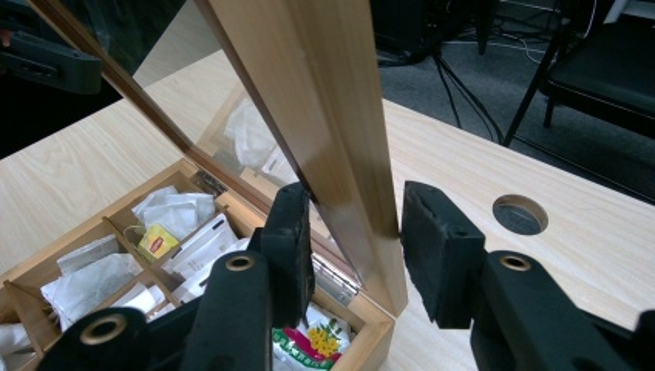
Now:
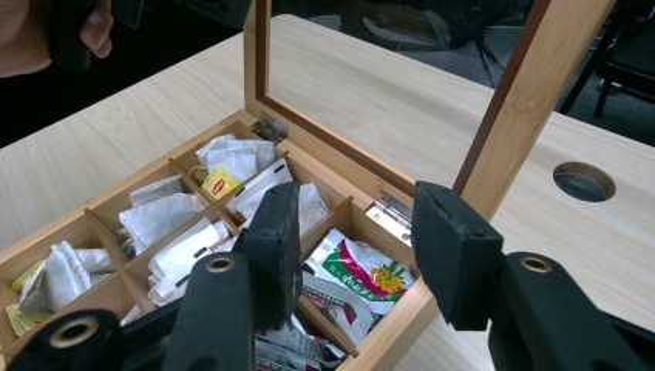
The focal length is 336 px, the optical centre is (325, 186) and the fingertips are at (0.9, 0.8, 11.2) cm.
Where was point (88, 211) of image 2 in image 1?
[8, 282]
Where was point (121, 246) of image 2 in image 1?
[48, 317]
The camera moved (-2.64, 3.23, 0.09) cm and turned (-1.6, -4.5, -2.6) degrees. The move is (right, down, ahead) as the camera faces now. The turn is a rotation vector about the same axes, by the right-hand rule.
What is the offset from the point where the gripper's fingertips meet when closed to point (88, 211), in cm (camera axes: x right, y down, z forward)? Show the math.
Same point in image 1: (8, 282)
Lens distortion: small
With the camera's turn undone = (8, 282) rotated by (1.6, 4.5, 2.6) degrees = (53, 253)
Shift in y = 253 - 211 = 42 px
Pixels from centre = 253 - 186 = 67 px
Depth = (focal length × move down - pixels from centre × move ahead) / shift = (336 × 3.23 - 67 × 0.09) / 42 = (1085.28 - 6.03) / 42 = 1079.25 / 42 = 25.7 cm
Right of the camera ≈ -18.3 cm
Down from the camera ≈ 1.9 cm
Offset = (right, down, depth) - fingertips = (-18.3, 1.9, 25.7) - (0.9, 0.8, 11.2) = (-19.2, 1.1, 14.5) cm
Between the fingers? no
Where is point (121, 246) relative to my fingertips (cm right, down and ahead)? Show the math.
Same point in image 1: (48, 317)
Lens distortion: small
With the camera's turn undone = (48, 317) rotated by (1.6, 4.5, 2.6) degrees = (87, 288)
Shift in y = 288 - 246 = 42 px
Pixels from centre = 288 - 186 = 102 px
Depth = (focal length × move down - pixels from centre × move ahead) / shift = (336 × 3.23 - 102 × 0.09) / 42 = (1085.28 - 9.18) / 42 = 1076.1 / 42 = 25.6 cm
Right of the camera ≈ -15.7 cm
Down from the camera ≈ 4.7 cm
Offset = (right, down, depth) - fingertips = (-15.7, 4.7, 25.6) - (0.9, 0.8, 11.2) = (-16.6, 3.9, 14.4) cm
Between the fingers? no
